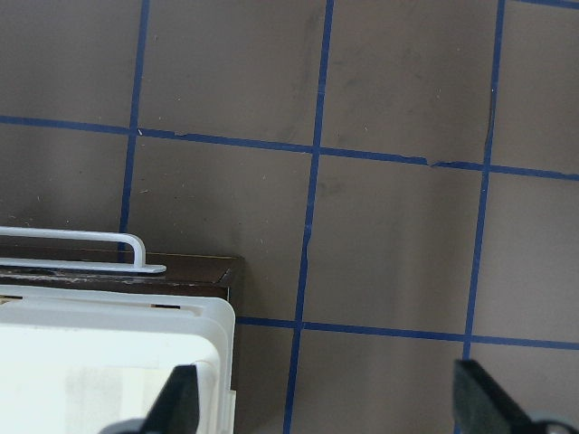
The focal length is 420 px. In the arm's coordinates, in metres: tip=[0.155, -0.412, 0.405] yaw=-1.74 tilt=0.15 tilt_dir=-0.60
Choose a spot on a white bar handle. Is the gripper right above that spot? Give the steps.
White bar handle: pixel (31, 232)
Where the gripper would land: (284, 272)
Error right in the picture ≈ -0.263 m
Error up in the picture ≈ 0.059 m
Picture right, in the arm's axes = (cos(yaw), sin(yaw)) = (cos(-1.74), sin(-1.74)) = (-0.168, -0.986)
Picture up, in the arm's axes = (-sin(yaw), cos(yaw)) = (0.986, -0.168)
Move = error right × picture right + error up × picture up = -0.263 × (-0.168, -0.986) + 0.059 × (0.986, -0.168) = (0.102, 0.249) m
New position = tip + move = (0.155, -0.412) + (0.102, 0.249) = (0.257, -0.163) m
Distance to move = √(0.102² + 0.249²) = 0.269 m
Lined up (within 0.02 m)? 0.269 ≥ 0.02, so no
